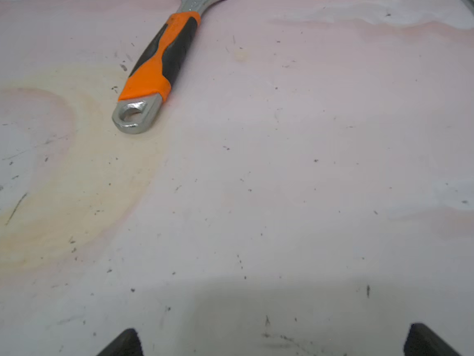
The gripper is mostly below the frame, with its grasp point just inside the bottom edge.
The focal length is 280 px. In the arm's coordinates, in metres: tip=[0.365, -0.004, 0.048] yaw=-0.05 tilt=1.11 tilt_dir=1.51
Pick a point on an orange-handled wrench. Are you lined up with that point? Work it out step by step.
Orange-handled wrench: pixel (154, 72)
Spot straight below the gripper: (270, 355)
Gap right in the image ≈ -0.079 m
Gap up in the image ≈ 0.150 m
Image right, in the arm's axes = (cos(yaw), sin(yaw)) = (cos(-0.05), sin(-0.05)) = (0.999, -0.050)
Image up, in the arm's axes = (-sin(yaw), cos(yaw)) = (0.050, 0.999)
Move = gap right × image right + gap up × image up = -0.079 × (0.999, -0.050) + 0.150 × (0.050, 0.999) = (-0.071, 0.154) m
Goal = tip + move = (0.365, -0.004) + (-0.071, 0.154) = (0.294, 0.150) m
Length of the move = √((-0.071)² + 0.154²) = 0.170 m
Lined up (within 0.02 m)? 0.170 ≥ 0.02, so no
